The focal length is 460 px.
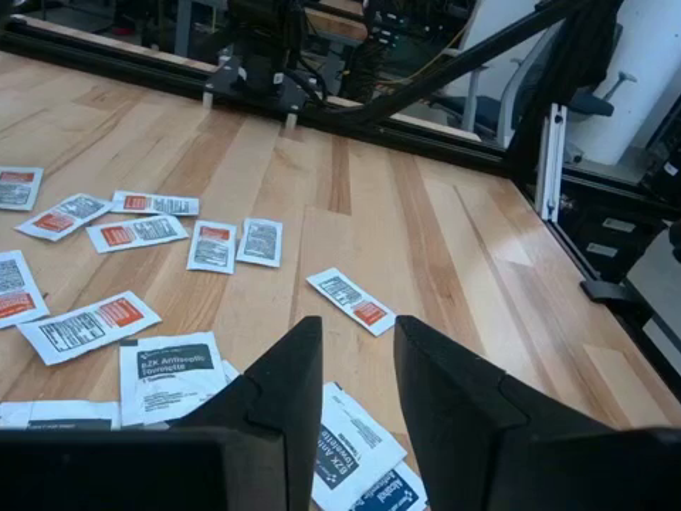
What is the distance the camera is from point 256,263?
322 mm

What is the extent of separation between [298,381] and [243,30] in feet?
1.82

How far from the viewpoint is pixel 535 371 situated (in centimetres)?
30.8

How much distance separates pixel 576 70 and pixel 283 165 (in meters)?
0.37

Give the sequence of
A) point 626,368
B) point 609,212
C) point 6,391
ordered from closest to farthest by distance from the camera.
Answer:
point 6,391
point 626,368
point 609,212

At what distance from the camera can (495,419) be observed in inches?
2.41

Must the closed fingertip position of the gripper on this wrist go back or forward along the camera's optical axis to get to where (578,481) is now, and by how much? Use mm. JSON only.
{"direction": "back", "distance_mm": 65}

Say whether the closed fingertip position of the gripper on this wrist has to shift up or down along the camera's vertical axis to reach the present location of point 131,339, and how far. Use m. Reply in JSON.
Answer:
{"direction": "down", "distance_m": 0.024}

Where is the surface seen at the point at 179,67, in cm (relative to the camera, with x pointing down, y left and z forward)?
(-24.9, 21.4, 59.9)

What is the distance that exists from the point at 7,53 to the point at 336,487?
62.7 cm

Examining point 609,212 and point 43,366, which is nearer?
point 43,366

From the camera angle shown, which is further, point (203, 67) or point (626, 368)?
point (203, 67)

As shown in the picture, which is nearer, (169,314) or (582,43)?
(169,314)

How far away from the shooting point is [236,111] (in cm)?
57.5

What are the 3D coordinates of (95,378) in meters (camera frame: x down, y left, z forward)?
(0.059, 0.117, 0.212)

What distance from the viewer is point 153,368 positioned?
0.740 feet

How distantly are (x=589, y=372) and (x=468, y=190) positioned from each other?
27.9 cm

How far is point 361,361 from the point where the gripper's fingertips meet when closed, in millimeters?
167

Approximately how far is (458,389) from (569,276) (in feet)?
1.37

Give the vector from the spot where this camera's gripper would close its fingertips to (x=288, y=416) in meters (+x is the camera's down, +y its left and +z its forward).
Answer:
(0.001, 0.012, -0.049)

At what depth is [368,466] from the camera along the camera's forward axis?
21.3 centimetres

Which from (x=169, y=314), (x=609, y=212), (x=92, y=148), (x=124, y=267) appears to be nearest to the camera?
(x=169, y=314)

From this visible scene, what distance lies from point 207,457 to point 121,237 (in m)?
0.30

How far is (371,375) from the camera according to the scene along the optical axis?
265mm

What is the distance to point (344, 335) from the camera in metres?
0.29

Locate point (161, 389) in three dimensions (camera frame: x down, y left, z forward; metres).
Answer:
(0.065, 0.087, 0.217)

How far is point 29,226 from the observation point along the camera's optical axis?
0.29 meters
